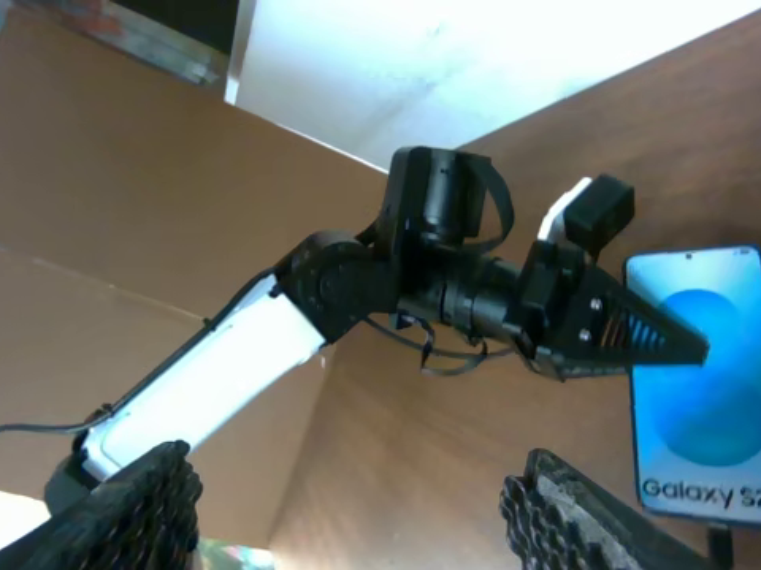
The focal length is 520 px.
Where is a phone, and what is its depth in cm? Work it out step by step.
Pixel: (712, 380)
Edges: (705, 249), (724, 521)
Apparent size = sqrt((724 - 705)^2 + (521 - 249)^2) = 273 px
Actual size ≈ 16.6 cm
Depth = focal length * actual size / apparent size = 520 * 16.6 / 273 = 31.6 cm
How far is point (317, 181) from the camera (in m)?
1.035
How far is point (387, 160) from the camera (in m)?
1.014
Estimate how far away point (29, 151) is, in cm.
86.0
